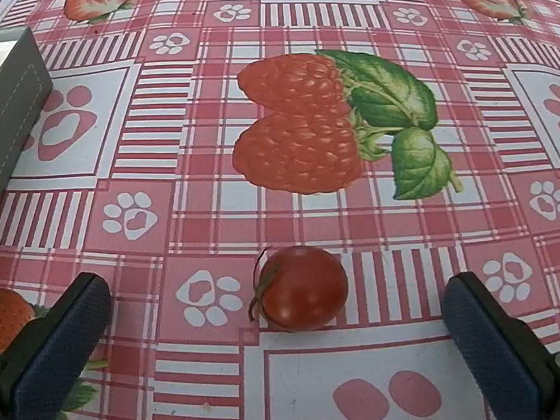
Judging by the image, how wide do you think the tomato seen at (302, 288) is in cm? Answer in JSON. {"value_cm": 2.4}
From this vantage point, how far off is the tomato seen at (302, 288) in cm? Answer in JSON. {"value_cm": 9.8}
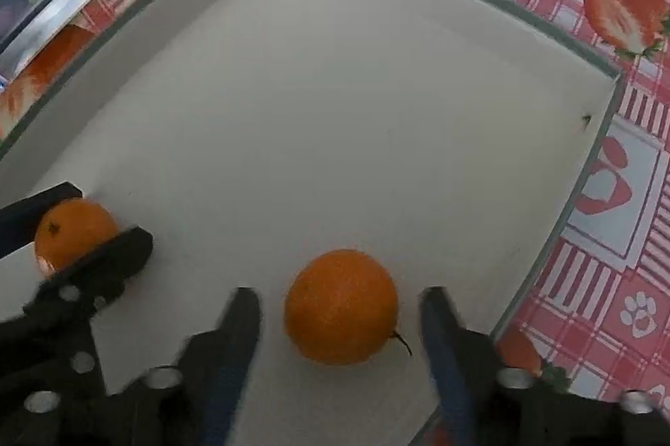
Judging by the image, how wide do you think the round orange seen at (341, 303) is in cm? Answer in JSON. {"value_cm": 3.6}
From this vantage point, how far off is the round orange seen at (341, 303) in cm? Answer in JSON. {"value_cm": 11.5}
